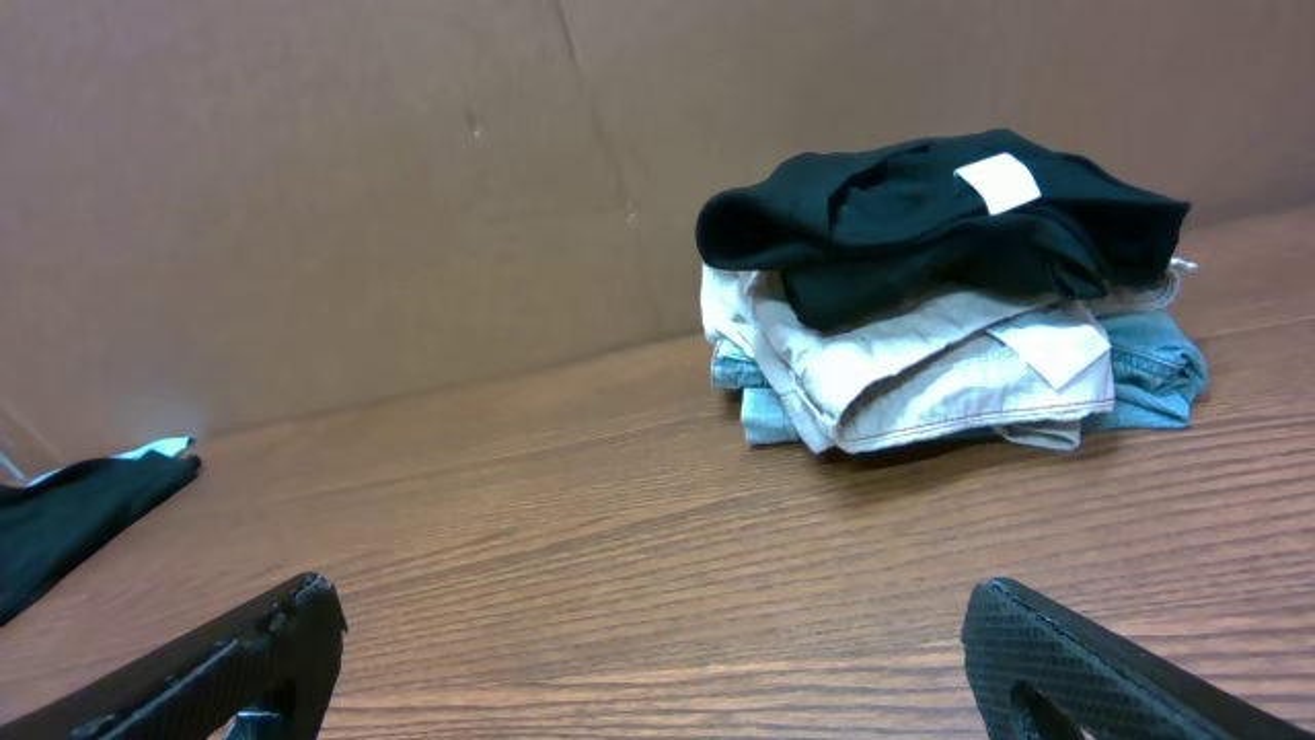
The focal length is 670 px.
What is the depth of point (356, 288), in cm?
64.8
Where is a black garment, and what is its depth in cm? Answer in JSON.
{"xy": [874, 229], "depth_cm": 34.1}
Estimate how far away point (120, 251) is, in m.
0.649
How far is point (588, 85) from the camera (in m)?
0.535
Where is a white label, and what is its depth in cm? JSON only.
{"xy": [997, 175], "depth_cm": 33.3}
